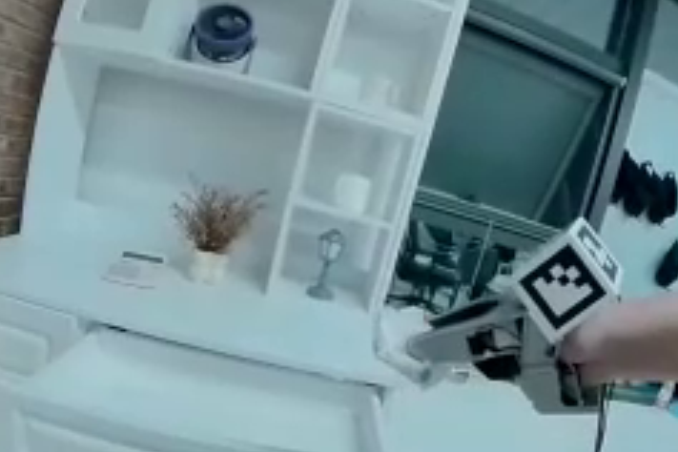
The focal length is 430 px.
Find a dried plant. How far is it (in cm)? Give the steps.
Position in the image: (215, 218)
Edge pixels: (172, 213), (251, 224)
Apparent size = sqrt((251 - 172)^2 + (224 - 213)^2) = 80 px
Actual size: about 20.0 cm
Depth = focal length * actual size / apparent size = 430 * 20.0 / 80 = 107.5 cm
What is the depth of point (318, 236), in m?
1.238
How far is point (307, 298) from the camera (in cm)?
112.2
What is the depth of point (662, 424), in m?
2.007
